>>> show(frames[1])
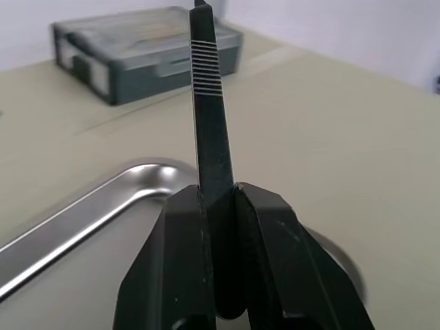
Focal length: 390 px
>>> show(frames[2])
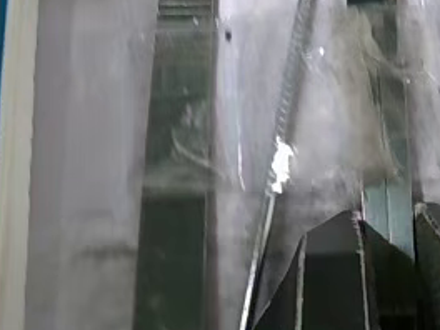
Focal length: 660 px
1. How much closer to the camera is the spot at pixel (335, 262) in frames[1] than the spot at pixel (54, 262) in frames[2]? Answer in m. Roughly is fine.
0.04 meters
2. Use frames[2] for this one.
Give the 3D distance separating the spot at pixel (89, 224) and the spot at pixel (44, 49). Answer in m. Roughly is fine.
0.03 meters
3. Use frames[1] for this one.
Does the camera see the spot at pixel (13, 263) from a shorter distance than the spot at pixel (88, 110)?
Yes
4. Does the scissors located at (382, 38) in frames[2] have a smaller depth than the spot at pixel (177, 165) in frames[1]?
Yes
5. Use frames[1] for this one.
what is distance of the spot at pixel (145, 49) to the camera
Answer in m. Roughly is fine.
0.46 meters
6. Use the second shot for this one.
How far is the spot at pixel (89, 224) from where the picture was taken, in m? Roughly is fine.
0.11 meters
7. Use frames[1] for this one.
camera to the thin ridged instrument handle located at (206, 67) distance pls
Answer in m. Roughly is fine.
0.12 meters
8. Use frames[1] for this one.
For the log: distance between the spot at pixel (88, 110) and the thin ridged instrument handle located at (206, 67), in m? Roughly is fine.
0.36 meters
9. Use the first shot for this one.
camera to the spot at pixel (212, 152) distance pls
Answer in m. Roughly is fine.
0.10 meters
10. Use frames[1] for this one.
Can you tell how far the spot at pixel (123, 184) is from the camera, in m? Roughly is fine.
0.32 meters
